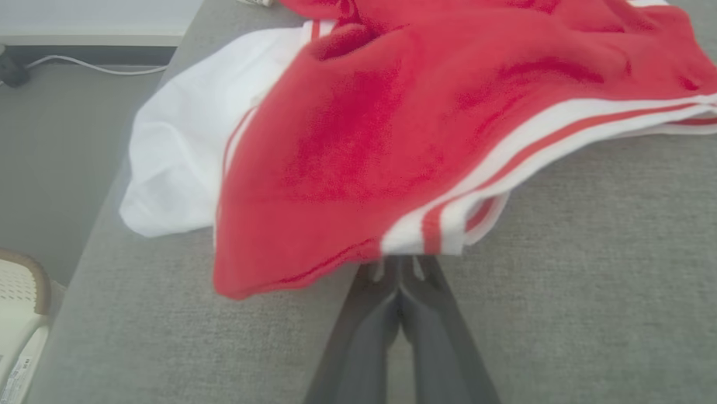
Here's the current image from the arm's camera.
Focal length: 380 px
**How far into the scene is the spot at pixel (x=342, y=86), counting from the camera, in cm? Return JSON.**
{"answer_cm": 11.8}

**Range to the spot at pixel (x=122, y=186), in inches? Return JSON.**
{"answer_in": 7.5}

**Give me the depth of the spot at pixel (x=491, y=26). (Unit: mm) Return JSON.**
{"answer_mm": 117}

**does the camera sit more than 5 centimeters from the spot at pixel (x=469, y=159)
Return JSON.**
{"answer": true}

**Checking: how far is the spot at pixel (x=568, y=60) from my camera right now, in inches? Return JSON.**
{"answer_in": 4.5}

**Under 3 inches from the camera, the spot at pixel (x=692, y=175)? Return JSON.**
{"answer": false}

